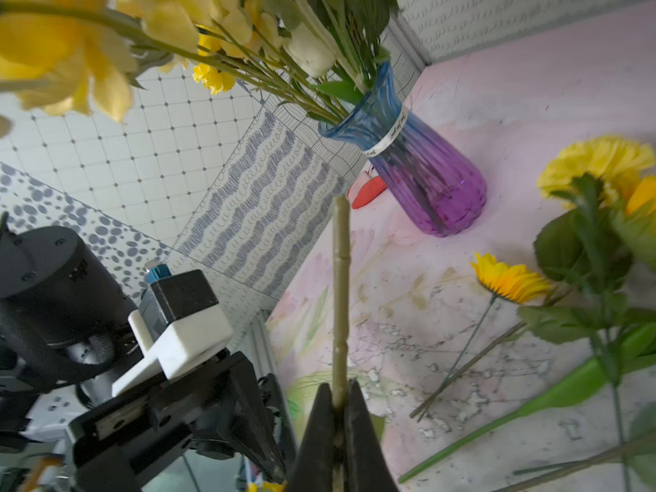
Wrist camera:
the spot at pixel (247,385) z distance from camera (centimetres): 21.9
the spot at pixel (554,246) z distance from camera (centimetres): 24.1
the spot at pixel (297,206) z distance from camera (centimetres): 69.2
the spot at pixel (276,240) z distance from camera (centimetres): 69.9
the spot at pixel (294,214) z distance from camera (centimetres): 69.7
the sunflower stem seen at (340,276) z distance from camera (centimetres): 7.2
